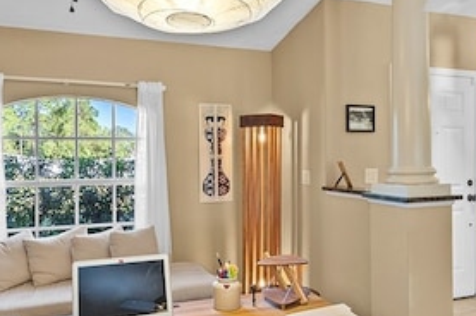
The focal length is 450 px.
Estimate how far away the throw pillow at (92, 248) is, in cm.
346.7
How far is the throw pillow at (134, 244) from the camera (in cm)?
357.6
